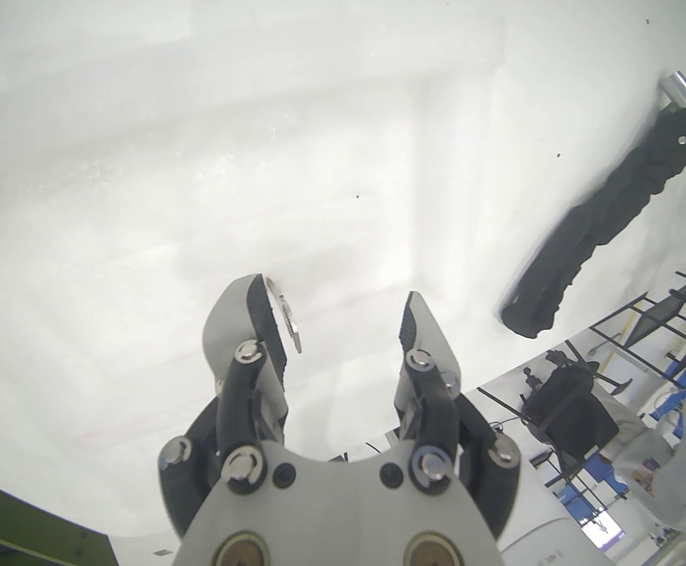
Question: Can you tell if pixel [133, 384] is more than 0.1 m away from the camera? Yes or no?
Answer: Yes.

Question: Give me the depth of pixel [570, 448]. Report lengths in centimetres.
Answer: Approx. 132.2 cm.

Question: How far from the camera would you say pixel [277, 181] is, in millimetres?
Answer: Approx. 142 mm.

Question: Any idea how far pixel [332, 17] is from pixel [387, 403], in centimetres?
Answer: Approx. 32.1 cm.

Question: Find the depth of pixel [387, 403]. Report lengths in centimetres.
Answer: Approx. 29.6 cm.

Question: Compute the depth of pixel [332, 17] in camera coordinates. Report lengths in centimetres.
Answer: Approx. 11.3 cm.

